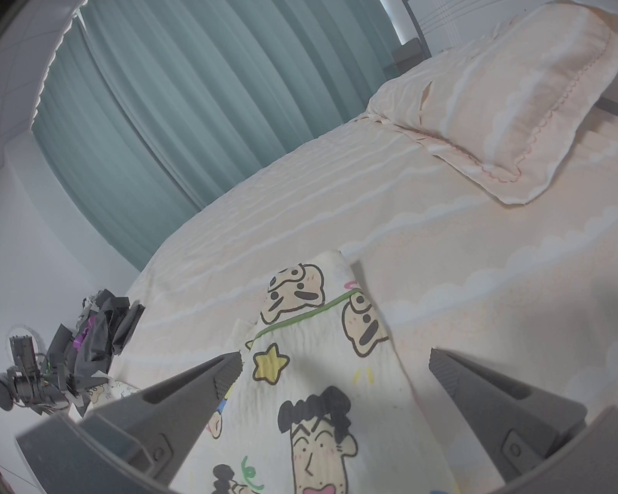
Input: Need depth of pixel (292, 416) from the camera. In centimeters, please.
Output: 8.8cm
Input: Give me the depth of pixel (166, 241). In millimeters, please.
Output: 1314mm
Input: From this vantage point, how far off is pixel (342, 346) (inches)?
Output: 4.1in
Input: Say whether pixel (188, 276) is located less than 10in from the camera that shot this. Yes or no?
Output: no
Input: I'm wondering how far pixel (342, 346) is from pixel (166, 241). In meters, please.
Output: 1.619m
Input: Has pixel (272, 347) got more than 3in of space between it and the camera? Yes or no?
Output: yes
